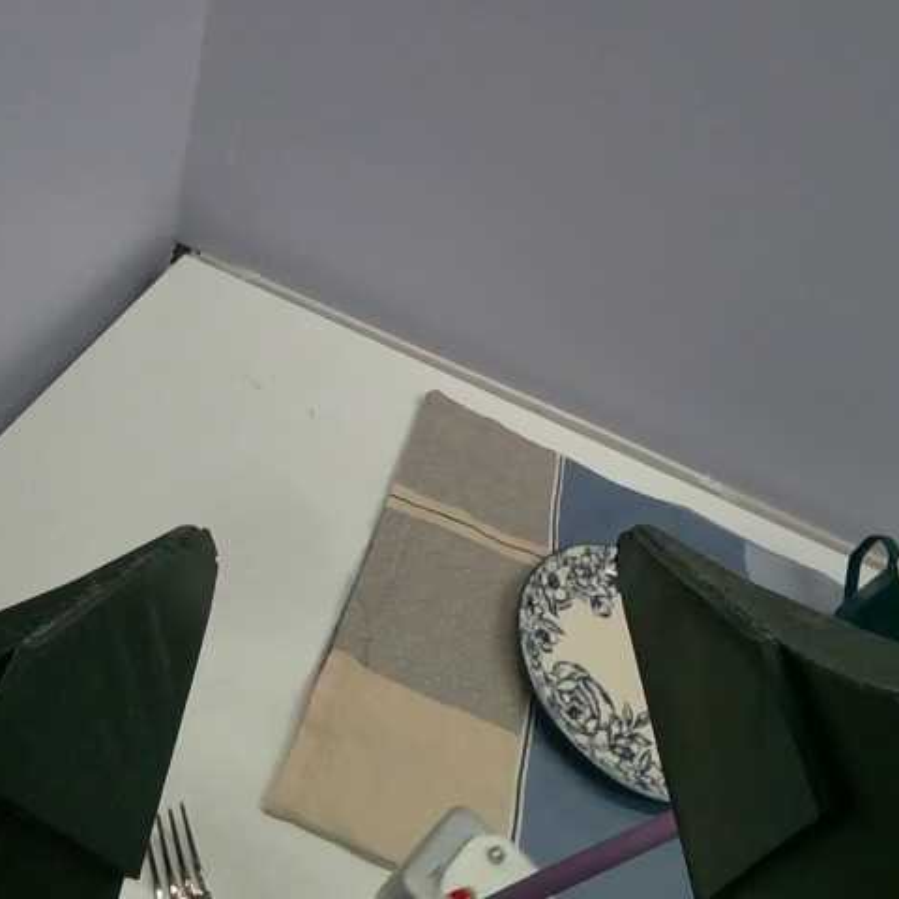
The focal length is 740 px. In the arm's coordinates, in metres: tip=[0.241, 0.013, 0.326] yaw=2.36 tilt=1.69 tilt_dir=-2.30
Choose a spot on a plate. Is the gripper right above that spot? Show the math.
Plate: at (579, 660)
Going straight down, the gripper lands: below the image
Gap right in the image ≈ 0.235 m
Gap up in the image ≈ 0.198 m
Image right, in the arm's axes = (cos(yaw), sin(yaw)) = (cos(2.36), sin(2.36)) = (-0.710, 0.704)
Image up, in the arm's axes = (-sin(yaw), cos(yaw)) = (-0.704, -0.710)
Move = gap right × image right + gap up × image up = 0.235 × (-0.710, 0.704) + 0.198 × (-0.704, -0.710) = (-0.306, 0.025) m
Goal = tip + move = (0.241, 0.013) + (-0.306, 0.025) = (-0.065, 0.038) m
Distance to move = √((-0.306)² + 0.025²) = 0.307 m
Lined up (within 0.02 m)? 0.307 ≥ 0.02, so no
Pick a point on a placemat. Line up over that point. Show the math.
Placemat: at (422, 725)
Going straight down, the gripper lands: below the image
Gap right in the image ≈ 0.112 m
Gap up in the image ≈ 0.125 m
Image right, in the arm's axes = (cos(yaw), sin(yaw)) = (cos(2.36), sin(2.36)) = (-0.710, 0.704)
Image up, in the arm's axes = (-sin(yaw), cos(yaw)) = (-0.704, -0.710)
Move = gap right × image right + gap up × image up = 0.112 × (-0.710, 0.704) + 0.125 × (-0.704, -0.710) = (-0.168, -0.010) m
Goal = tip + move = (0.241, 0.013) + (-0.168, -0.010) = (0.073, 0.003) m
Distance to move = √((-0.168)² + (-0.010)²) = 0.168 m
Lined up to begin with (within 0.02 m)? 0.168 ≥ 0.02, so no
